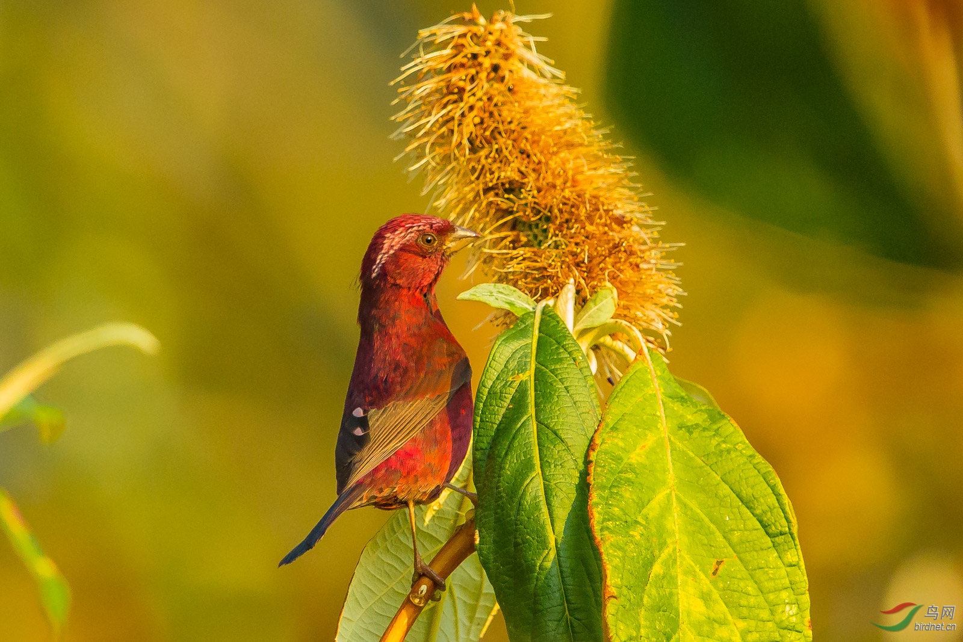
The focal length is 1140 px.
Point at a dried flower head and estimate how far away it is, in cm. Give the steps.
Position in the image: (529, 171)
Endpoints: (420, 33), (665, 345)
Size in pixels = √((665 - 420)² + (345 - 33)²) = 397 px
Real size ≈ 14.2 cm
Depth = focal length · real size / size in pixels = 1140 · 14.2 / 397 = 40.8 cm
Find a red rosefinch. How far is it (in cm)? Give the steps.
Position in the image: (402, 381)
Endpoints: (416, 577), (422, 216)
Size in pixels = √((422 - 416)² + (577 - 216)²) = 361 px
Real size ≈ 12.0 cm
Depth = focal length · real size / size in pixels = 1140 · 12.0 / 361 = 37.9 cm
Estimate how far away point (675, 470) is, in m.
0.336
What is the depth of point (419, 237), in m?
0.396
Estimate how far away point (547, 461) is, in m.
0.335
